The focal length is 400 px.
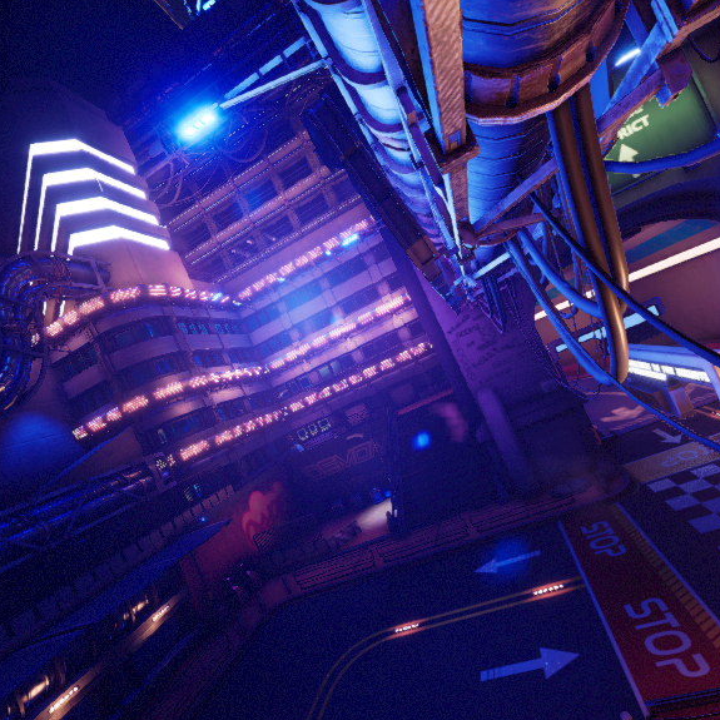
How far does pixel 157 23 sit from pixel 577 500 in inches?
3521

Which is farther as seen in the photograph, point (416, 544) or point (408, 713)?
point (416, 544)

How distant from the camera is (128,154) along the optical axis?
124ft

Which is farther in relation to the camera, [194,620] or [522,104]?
[194,620]

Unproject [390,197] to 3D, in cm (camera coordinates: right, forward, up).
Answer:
(46, 602, 241)

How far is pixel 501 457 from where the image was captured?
73.2 feet

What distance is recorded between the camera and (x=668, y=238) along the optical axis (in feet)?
94.5

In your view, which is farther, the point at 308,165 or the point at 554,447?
the point at 308,165

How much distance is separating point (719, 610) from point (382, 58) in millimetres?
14905

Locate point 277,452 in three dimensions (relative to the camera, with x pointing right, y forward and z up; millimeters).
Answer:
(-7786, 38028, -8855)

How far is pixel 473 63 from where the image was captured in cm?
309

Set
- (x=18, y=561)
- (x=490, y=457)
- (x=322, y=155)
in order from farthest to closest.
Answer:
(x=322, y=155), (x=490, y=457), (x=18, y=561)

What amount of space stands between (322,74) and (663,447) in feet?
140

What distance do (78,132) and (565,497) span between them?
140ft

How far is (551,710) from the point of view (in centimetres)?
966

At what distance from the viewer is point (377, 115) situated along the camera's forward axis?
7.67 meters

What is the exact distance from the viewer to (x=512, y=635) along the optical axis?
41.3 ft

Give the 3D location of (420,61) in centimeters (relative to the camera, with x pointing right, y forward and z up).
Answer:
(49, 332, 242)

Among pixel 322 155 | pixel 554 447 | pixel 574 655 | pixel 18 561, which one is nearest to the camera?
pixel 574 655

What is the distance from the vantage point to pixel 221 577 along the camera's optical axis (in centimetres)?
2483

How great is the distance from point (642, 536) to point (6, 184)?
46.1 meters

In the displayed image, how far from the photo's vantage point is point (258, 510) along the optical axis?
30.7 m

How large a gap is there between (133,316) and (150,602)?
1910 centimetres
